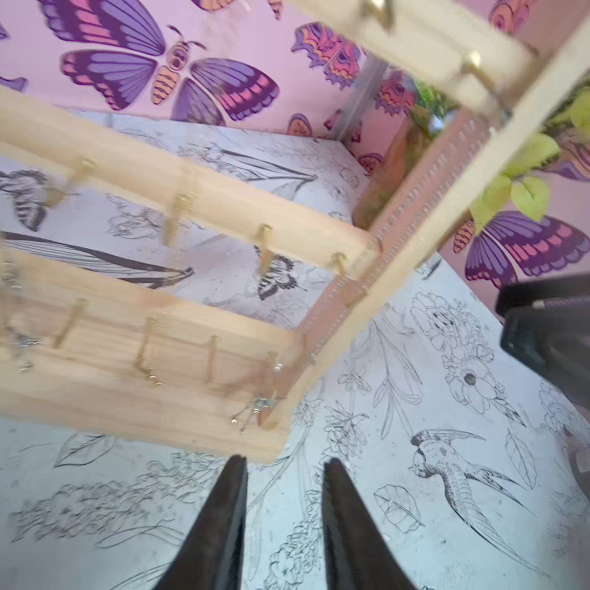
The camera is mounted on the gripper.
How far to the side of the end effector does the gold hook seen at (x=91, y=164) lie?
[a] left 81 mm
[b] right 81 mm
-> a
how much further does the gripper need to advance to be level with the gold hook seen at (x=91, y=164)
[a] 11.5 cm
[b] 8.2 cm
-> b
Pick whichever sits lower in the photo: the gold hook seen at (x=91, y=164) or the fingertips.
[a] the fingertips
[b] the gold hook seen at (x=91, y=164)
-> a
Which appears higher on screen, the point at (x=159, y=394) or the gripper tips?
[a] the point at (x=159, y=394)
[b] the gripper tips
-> a
